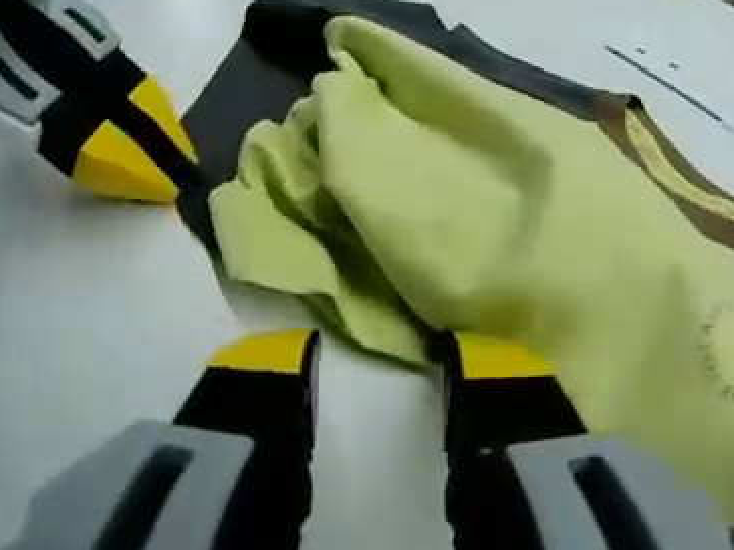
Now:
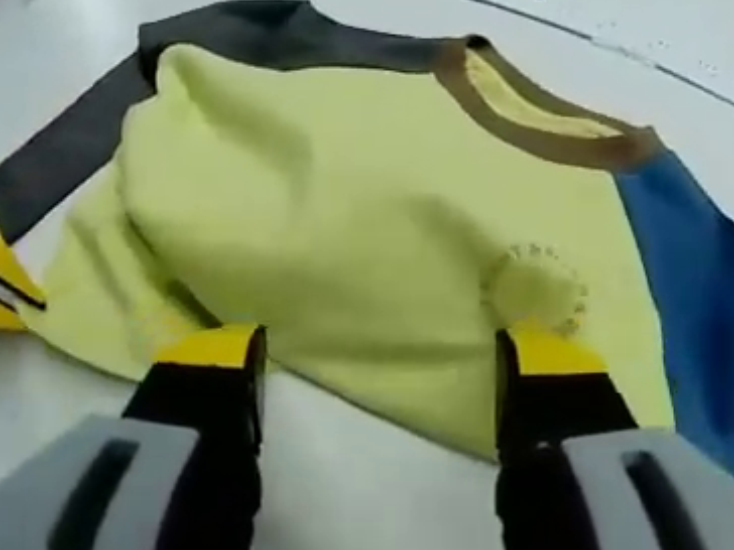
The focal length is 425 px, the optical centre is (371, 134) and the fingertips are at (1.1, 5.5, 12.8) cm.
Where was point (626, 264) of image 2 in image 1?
out of view
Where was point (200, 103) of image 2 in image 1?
[384, 94]
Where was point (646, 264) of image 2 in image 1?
out of view
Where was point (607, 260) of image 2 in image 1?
out of view
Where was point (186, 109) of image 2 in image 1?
[373, 92]
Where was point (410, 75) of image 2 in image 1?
[576, 119]
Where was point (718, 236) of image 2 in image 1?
out of view
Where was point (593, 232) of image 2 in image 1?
out of view
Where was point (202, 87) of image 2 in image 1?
[389, 77]
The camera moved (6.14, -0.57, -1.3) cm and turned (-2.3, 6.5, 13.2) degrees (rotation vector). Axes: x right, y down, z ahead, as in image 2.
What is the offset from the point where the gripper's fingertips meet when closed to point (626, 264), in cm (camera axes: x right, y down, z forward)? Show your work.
Match in image 1: out of view, so can't triangulate
Depth by eye ≈ 13.4 cm
Right of the camera ≈ 9.6 cm
Down from the camera ≈ 4.9 cm
Offset = (right, down, depth) - fingertips = (9.6, 4.9, 13.4) - (1.1, 5.5, 12.8) = (8.5, -0.6, 0.6) cm
Between the fingers? no
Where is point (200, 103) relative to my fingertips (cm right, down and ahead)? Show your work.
Match in image 1: (384, 94)
Lens distortion: too large to triangulate
Depth by eye ≈ 19.2 cm
Right of the camera ≈ -8.2 cm
Down from the camera ≈ -1.5 cm
Offset = (right, down, depth) - fingertips = (-8.2, -1.5, 19.2) - (1.1, 5.5, 12.8) = (-9.3, -7.0, 6.4) cm
Between the fingers? no
